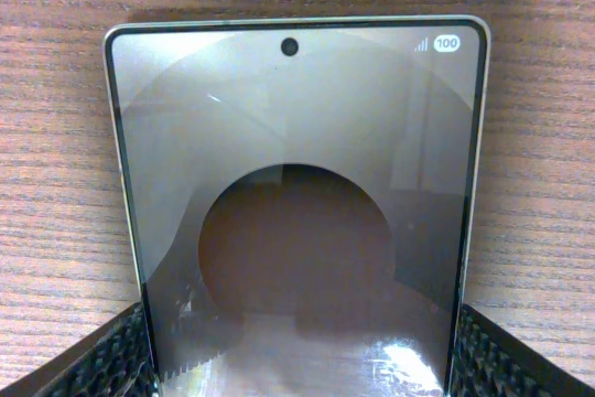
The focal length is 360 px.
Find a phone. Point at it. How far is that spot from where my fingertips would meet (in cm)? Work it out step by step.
Where the fingertips would meet: at (307, 325), depth ≈ 9.5 cm
Phone: at (300, 121), depth ≈ 7.8 cm
Forward = object depth - fingertip depth = 7.8 - 9.5 = -1.7 cm
Right of the fingertips ≈ -0.1 cm
Down from the fingertips ≈ -5.1 cm
Straight-line distance = √(forward² + right² + down²) = √((-1.7)² + (-0.1)² + (-5.1)²) = 5.4 cm
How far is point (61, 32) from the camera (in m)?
0.08
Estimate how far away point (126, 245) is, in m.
0.09
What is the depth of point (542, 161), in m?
0.09
